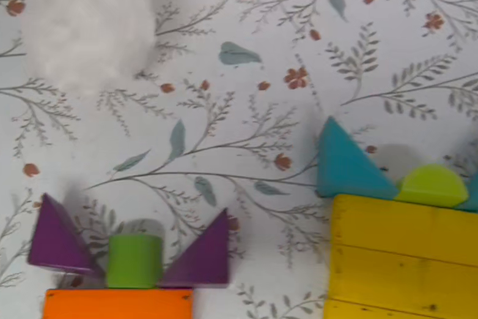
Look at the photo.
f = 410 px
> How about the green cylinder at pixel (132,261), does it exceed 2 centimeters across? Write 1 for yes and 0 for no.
1
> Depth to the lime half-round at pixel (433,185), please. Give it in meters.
Estimated at 0.234 meters.
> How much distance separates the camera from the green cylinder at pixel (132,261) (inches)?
That's 9.8 inches.
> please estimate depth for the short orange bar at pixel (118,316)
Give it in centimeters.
24.2 centimeters.
